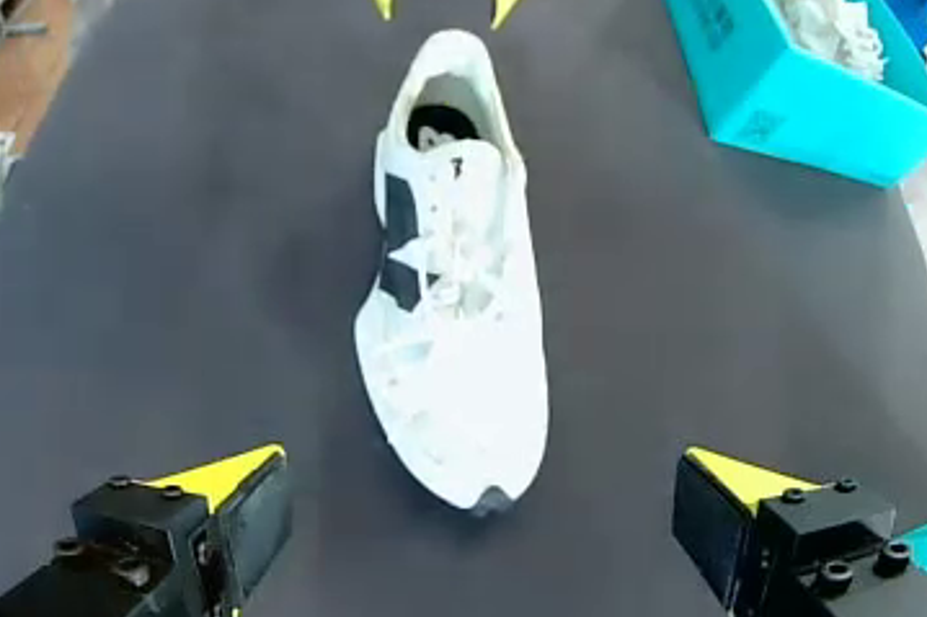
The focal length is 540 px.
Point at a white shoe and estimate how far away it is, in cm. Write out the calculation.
Position in the image: (463, 285)
Edge pixels: (375, 278), (535, 267)
Size in the image = sqrt((535 - 375)^2 + (278 - 267)^2) = 160 px
Physical size ≈ 9.2 cm
Distance from the camera = focal length * physical size / size in the image = 540 * 9.2 / 160 = 31.1 cm
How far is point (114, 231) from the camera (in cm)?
33.9
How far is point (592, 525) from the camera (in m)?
0.32
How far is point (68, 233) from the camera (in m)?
0.33
